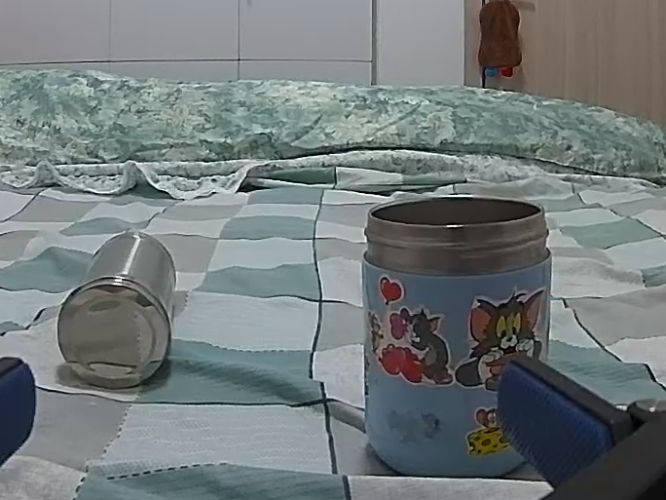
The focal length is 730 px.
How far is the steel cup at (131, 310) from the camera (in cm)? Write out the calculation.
True span ~ 6.3 cm
Opposite edges: (61, 305), (172, 314)
Span in the image = sqrt((172 - 61)**2 + (314 - 305)**2) = 111 px
Distance = focal length * true span / span in the image = 730 * 6.3 / 111 = 41.4 cm
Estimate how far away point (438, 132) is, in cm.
115.7
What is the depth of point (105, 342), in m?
0.394
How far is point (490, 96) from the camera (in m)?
1.265
